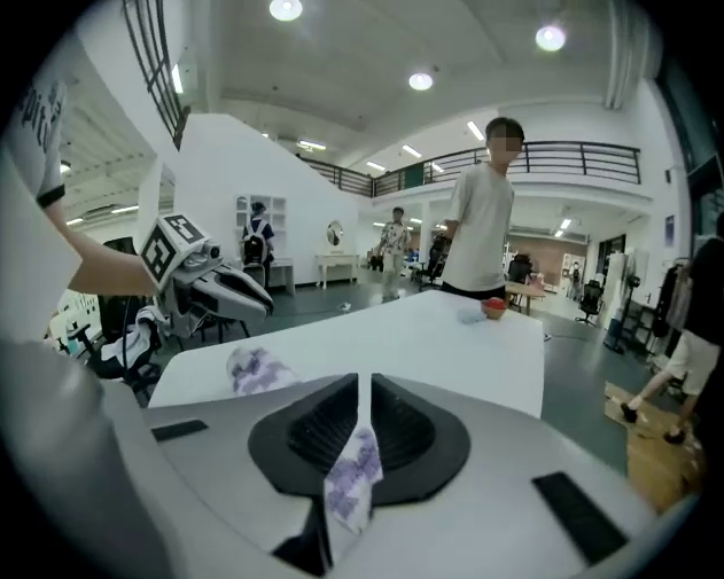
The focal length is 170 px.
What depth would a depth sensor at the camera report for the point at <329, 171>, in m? 4.84 m or so.
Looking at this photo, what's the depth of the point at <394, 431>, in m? Depth: 0.08 m.
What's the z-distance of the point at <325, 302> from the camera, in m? 3.07 m from the camera.
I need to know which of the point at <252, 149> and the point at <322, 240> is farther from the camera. The farther one is the point at <322, 240>.
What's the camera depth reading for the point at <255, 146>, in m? It's about 2.39 m away.
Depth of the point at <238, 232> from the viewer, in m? The point at <238, 232> sits about 2.67 m away.
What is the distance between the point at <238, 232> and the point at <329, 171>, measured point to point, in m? They're about 3.69 m apart.
